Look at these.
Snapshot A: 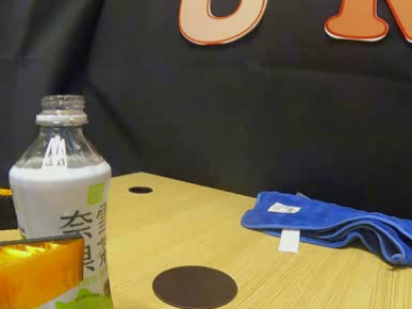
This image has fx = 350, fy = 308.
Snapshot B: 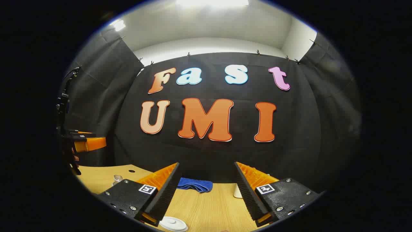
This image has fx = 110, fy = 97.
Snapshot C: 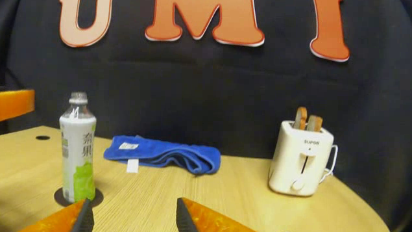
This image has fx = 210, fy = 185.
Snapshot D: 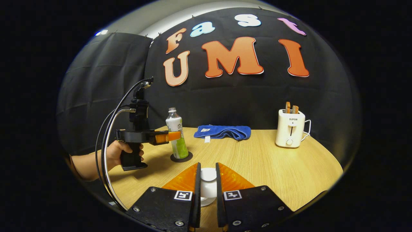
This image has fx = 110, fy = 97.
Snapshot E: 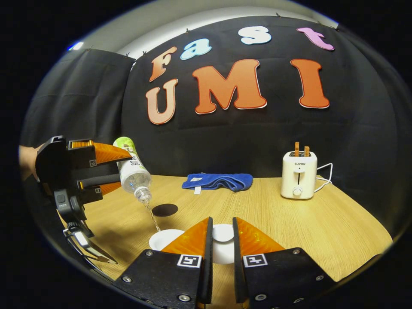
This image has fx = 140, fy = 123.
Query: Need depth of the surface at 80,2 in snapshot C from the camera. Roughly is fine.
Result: 56 cm
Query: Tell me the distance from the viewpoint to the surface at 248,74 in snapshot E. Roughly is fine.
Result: 50 cm
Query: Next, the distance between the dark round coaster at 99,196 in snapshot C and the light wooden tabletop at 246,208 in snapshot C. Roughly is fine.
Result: 28 cm
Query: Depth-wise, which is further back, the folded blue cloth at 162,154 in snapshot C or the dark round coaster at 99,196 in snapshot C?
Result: the folded blue cloth
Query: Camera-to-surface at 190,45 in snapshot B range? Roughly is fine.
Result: 115 cm
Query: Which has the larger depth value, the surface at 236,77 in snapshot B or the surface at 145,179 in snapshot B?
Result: the surface at 236,77 in snapshot B
